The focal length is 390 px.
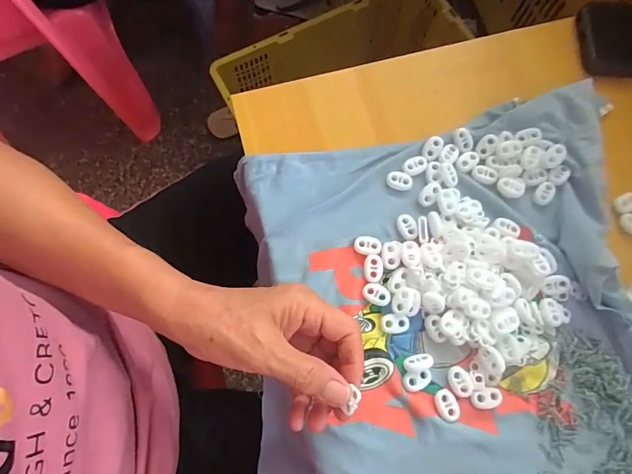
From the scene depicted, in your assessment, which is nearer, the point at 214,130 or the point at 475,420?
the point at 475,420

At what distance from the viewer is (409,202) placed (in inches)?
13.38

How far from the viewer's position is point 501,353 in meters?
0.295

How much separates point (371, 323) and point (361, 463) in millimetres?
100

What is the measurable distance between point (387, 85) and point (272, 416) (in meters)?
0.341

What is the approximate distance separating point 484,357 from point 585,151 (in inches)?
7.88

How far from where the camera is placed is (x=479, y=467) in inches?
11.11

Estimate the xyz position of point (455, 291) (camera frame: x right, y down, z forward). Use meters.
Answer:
(0.109, 0.043, 0.303)

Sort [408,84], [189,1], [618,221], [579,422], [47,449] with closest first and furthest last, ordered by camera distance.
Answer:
1. [47,449]
2. [579,422]
3. [618,221]
4. [408,84]
5. [189,1]

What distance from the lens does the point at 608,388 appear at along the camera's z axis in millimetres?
294

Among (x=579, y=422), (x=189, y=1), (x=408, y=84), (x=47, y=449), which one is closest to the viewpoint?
(x=47, y=449)

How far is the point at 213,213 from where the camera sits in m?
0.720

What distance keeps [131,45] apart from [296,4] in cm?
41.6

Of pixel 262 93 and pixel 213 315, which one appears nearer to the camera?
pixel 213 315

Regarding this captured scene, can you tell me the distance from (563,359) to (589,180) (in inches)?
5.97

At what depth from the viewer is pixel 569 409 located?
0.296 metres

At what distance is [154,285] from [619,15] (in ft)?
1.665

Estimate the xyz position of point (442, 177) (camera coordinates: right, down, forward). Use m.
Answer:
(0.110, -0.051, 0.339)

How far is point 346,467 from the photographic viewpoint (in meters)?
0.283

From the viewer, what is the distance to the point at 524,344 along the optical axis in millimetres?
305

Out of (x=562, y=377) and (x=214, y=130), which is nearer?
(x=562, y=377)

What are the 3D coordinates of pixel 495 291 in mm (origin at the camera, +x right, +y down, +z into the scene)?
(137, 42, 297)

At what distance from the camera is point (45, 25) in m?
0.607
